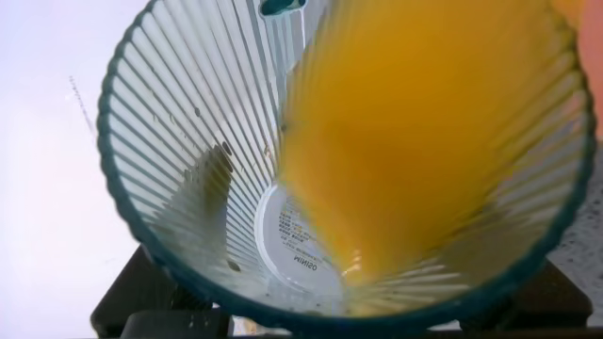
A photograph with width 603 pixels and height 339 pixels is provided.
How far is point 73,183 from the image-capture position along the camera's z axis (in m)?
0.302

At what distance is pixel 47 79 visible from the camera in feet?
0.982

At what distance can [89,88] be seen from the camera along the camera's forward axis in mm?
291

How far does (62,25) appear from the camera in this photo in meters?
0.292

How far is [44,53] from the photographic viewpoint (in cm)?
29.8

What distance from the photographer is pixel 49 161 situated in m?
0.305

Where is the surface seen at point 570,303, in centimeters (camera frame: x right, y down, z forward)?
(6.2, 3.1, 6.8)

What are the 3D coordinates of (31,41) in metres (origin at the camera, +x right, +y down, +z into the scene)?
(-0.263, -0.126, 0.301)

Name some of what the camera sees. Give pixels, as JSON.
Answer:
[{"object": "ribbed cup", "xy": [188, 188]}]

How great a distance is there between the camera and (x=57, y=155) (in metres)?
0.303

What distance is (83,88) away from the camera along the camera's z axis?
29.2 centimetres
